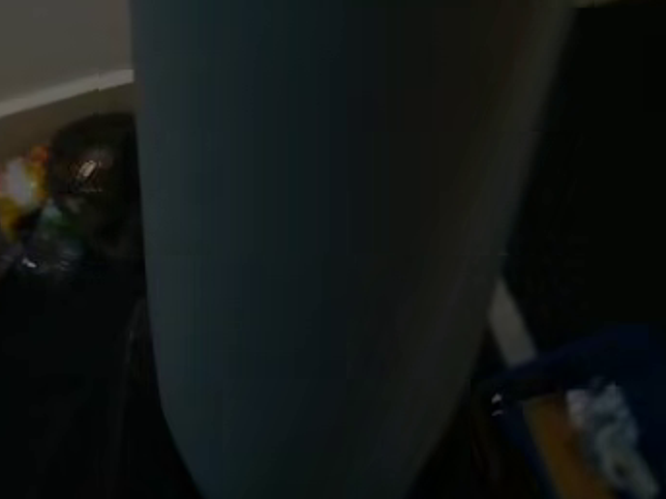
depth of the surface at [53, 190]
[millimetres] 667 mm.
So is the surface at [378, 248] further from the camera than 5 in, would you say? No.
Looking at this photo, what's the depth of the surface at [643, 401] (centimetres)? 60.9 cm.
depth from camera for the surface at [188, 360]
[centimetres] 6.1 cm.
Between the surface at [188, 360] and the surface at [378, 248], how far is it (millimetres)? 17 mm.
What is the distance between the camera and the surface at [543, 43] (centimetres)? 5.4 cm.
